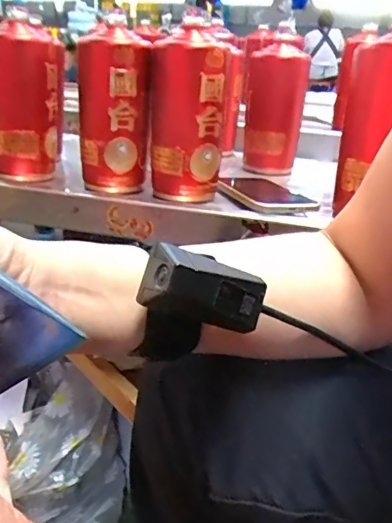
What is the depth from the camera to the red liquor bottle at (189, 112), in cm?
53.9
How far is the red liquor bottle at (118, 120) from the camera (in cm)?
56.7
